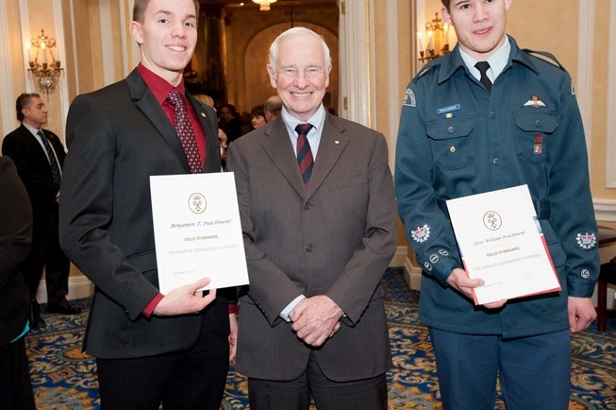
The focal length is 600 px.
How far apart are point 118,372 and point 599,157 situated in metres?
4.14

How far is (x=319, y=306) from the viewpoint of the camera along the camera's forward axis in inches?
65.1

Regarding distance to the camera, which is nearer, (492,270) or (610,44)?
(492,270)

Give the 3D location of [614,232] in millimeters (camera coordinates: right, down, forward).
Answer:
(2117, 191, 4211)

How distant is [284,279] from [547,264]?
0.70 m

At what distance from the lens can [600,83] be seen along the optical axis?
4521 mm

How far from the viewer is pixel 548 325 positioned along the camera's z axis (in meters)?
1.70

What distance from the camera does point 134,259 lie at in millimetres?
1606

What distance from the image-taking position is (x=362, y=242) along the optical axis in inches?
69.7

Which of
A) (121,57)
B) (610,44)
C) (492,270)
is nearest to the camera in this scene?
(492,270)

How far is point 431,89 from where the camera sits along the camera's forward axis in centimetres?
180

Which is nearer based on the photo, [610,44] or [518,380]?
[518,380]

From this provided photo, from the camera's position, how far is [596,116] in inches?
180

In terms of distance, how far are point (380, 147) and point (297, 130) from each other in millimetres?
259

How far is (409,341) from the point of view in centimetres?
407

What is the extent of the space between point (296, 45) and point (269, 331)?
0.83m

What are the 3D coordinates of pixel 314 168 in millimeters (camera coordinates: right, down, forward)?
(19, -107, 1763)

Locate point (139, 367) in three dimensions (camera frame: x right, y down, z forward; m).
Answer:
(-0.46, 0.44, 1.63)

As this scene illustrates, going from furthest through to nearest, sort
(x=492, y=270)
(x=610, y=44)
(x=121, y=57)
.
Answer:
(x=121, y=57), (x=610, y=44), (x=492, y=270)

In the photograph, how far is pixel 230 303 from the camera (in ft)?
6.28

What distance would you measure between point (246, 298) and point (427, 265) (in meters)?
0.54

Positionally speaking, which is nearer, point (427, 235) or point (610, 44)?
point (427, 235)

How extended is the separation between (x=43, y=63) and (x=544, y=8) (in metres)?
4.07
